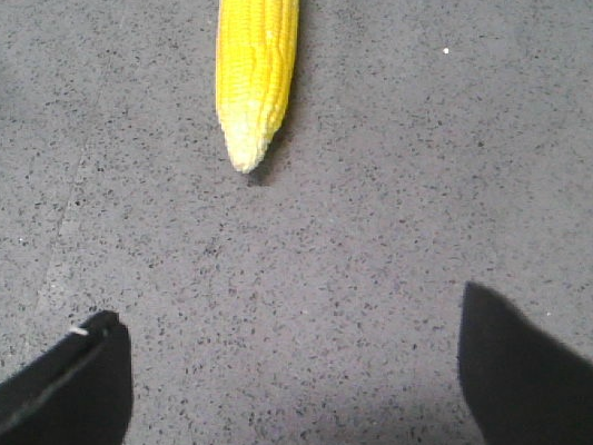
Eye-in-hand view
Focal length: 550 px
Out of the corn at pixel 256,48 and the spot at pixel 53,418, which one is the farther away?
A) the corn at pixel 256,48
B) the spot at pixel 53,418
A)
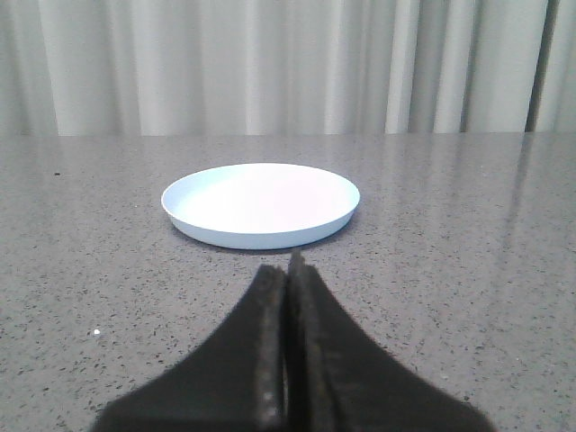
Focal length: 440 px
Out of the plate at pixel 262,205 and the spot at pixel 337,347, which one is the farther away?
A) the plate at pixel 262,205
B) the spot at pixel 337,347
A)
